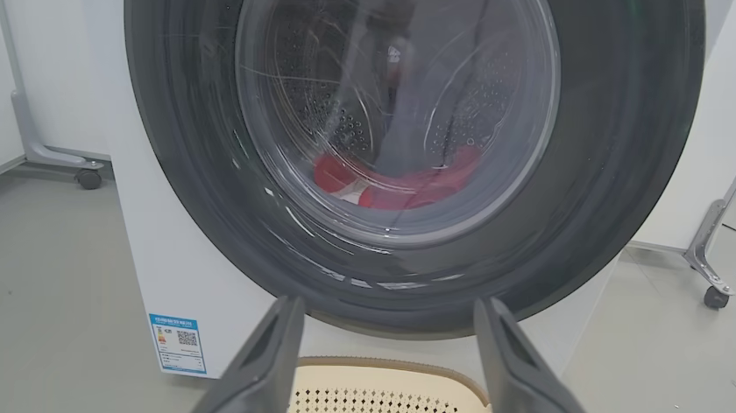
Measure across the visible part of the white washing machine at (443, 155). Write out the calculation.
Physical size ≈ 53.0 cm
Edge pixels: (111, 155), (678, 155)
Size in pixels = 678 − 111 = 567 px
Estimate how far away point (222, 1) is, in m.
0.379
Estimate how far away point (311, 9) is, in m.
0.411
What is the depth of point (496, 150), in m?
0.458
